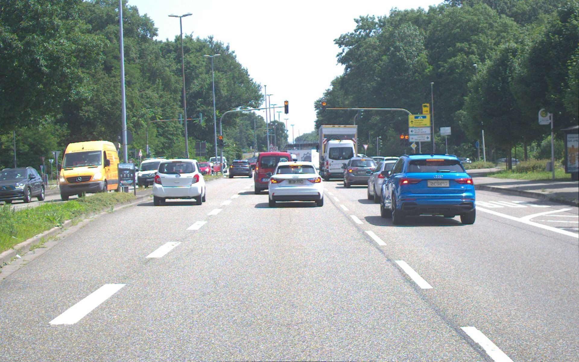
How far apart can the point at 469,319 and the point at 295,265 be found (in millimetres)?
5181

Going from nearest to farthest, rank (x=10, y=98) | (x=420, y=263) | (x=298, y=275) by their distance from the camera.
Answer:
1. (x=298, y=275)
2. (x=420, y=263)
3. (x=10, y=98)

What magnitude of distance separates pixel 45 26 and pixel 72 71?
4954mm

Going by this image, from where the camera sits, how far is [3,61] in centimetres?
5874

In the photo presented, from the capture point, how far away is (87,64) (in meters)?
68.3

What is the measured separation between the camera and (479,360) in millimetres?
7715

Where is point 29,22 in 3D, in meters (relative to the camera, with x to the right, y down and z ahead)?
(-14.70, -8.75, 58.85)

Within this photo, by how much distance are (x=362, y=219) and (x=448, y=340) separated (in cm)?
1616

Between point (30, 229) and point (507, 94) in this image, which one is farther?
point (507, 94)

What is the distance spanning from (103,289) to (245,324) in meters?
3.01

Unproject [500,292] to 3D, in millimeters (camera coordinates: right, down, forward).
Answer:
(2383, 1282, 11544)

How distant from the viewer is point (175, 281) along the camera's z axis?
12.8 metres

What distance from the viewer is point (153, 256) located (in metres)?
15.8

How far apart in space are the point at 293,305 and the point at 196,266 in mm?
3935

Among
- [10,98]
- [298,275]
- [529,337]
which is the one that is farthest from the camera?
[10,98]

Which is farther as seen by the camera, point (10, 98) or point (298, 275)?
point (10, 98)

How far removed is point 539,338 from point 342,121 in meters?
66.2

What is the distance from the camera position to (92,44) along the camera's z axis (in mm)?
63089

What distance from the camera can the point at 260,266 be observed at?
14397 mm

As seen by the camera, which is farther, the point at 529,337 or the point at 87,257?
the point at 87,257

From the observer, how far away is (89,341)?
867 centimetres

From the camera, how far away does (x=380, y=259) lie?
1539cm

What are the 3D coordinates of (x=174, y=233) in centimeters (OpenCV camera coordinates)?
(-228, 112, 2072)
